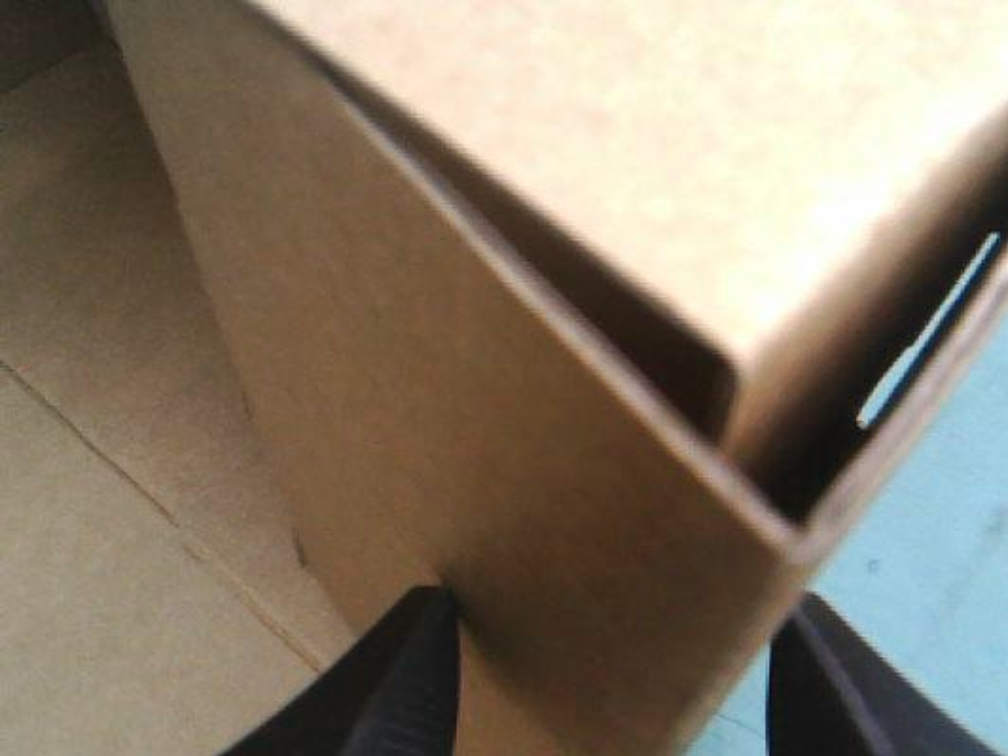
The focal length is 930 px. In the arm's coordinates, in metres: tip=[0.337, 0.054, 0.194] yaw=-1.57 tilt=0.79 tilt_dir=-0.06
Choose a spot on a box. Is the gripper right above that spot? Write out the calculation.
Box: pixel (569, 379)
Where the gripper would land: (614, 656)
Error right in the image ≈ -0.008 m
Error up in the image ≈ 0.008 m
Image right, in the arm's axes = (cos(yaw), sin(yaw)) = (cos(-1.57), sin(-1.57)) = (0.001, -1.000)
Image up, in the arm's axes = (-sin(yaw), cos(yaw)) = (1.000, 0.001)
Move = error right · image right + error up · image up = -0.008 · (0.001, -1.000) + 0.008 · (1.000, 0.001) = (0.008, 0.008) m
New position = tip + move = (0.337, 0.054) + (0.008, 0.008) = (0.345, 0.062) m
Length of the move = √(0.008² + 0.008²) = 0.011 m
Lined up (within 0.02 m)? 0.011 < 0.02, so yes
